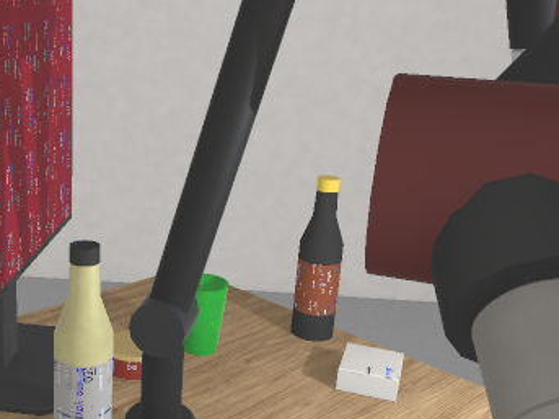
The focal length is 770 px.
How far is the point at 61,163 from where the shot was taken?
1085mm

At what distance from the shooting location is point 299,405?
934mm

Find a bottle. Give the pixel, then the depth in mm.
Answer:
[318,266], 1081 mm

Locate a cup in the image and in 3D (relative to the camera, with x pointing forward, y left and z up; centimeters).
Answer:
[207,317], at (100.8, 9.5, -14.2)

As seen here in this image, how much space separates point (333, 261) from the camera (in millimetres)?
1084

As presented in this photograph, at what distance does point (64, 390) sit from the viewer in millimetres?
737

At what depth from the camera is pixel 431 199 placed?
315 mm

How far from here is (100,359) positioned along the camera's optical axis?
73.4 centimetres

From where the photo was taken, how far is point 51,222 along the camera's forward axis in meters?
1.053

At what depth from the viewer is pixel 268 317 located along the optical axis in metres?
1.177

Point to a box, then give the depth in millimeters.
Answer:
(370, 372), 971 millimeters
